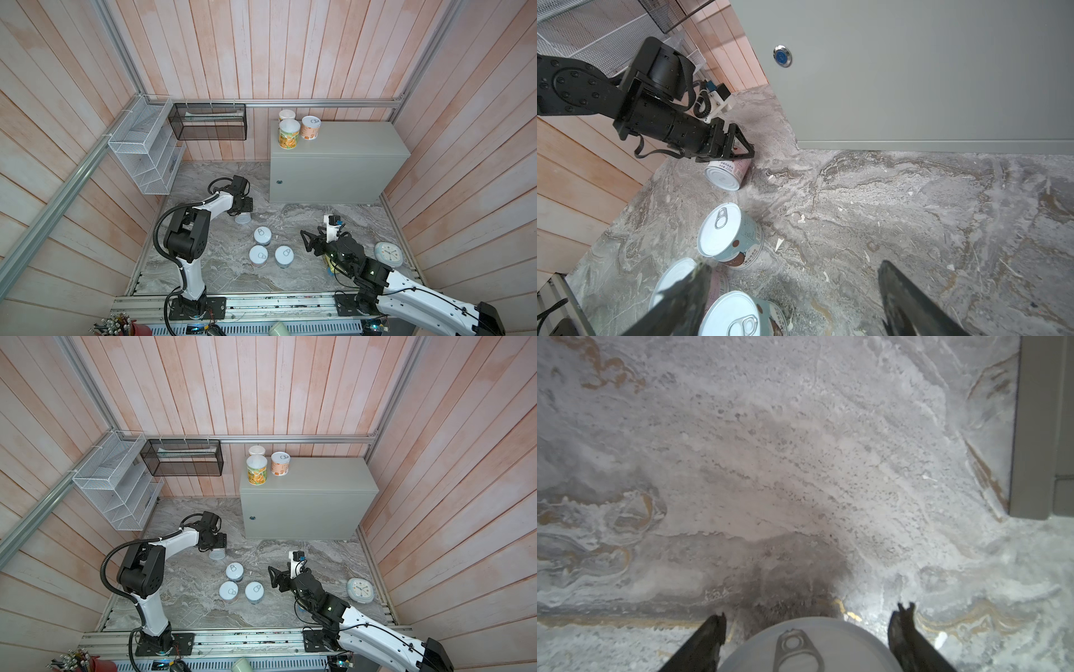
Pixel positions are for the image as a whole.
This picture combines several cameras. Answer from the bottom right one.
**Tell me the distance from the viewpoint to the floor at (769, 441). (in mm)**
Close to 109 mm.

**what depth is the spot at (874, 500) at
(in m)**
It's roughly 0.119 m from the lens.

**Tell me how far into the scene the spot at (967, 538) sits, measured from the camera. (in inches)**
Looks like 5.0 in.

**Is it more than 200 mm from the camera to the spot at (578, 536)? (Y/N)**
N

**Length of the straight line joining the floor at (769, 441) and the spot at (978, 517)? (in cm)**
That's roughly 13.0 cm.

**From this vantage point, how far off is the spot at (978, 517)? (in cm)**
It's about 12.7 cm away.

